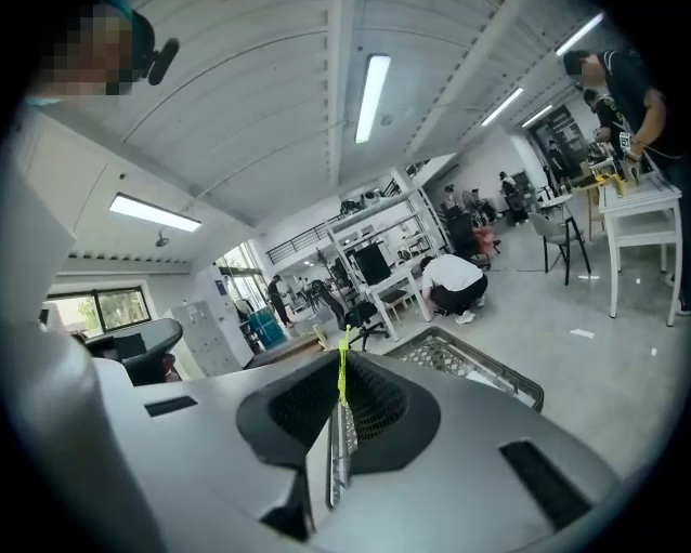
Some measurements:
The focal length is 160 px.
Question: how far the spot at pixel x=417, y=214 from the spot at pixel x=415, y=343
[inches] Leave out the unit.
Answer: 117.5

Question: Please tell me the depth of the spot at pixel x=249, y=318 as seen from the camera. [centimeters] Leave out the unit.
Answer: 354.2

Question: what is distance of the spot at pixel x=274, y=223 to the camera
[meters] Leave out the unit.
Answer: 3.034

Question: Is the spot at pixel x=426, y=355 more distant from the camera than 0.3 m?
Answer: yes

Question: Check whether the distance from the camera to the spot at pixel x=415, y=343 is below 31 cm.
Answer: no

